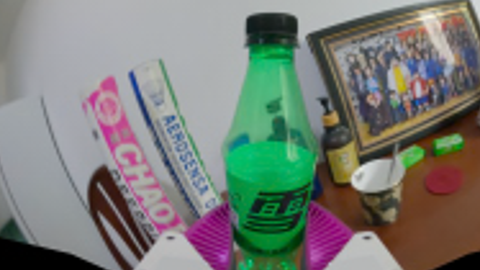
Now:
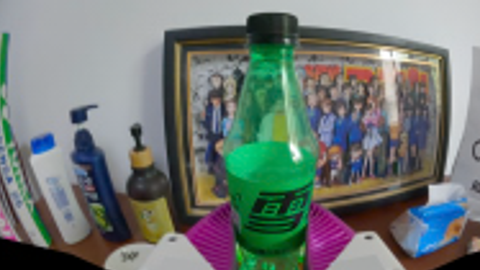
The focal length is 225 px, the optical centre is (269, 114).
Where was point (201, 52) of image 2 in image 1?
[336, 42]
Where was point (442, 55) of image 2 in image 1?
[466, 0]
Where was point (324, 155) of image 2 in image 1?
[426, 86]
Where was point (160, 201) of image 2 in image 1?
[350, 145]
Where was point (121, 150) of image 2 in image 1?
hidden
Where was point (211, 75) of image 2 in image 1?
[347, 55]
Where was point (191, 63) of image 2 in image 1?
[332, 50]
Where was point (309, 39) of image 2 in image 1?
[395, 16]
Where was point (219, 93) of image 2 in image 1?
[356, 65]
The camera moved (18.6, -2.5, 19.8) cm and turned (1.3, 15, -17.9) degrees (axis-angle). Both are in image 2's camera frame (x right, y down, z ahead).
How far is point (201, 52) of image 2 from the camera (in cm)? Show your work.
Same point in image 1: (336, 42)
Lens distortion: too large to triangulate
Estimated depth ~ 36.2 cm
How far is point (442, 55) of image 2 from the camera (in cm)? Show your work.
Same point in image 1: (466, 0)
Lens distortion: too large to triangulate
Estimated depth ~ 39.8 cm
